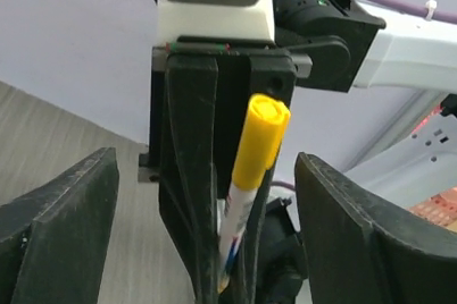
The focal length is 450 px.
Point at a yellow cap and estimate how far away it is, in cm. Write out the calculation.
Position in the image: (268, 115)
Opposite edges: (240, 139), (278, 148)
Apparent size = sqrt((278 - 240)**2 + (148 - 139)**2) = 39 px
Real size ~ 1.3 cm
Distance from the camera = focal length * real size / apparent size = 450 * 1.3 / 39 = 15.0 cm
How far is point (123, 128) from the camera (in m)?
0.76
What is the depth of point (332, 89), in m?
0.32
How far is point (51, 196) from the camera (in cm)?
9.9
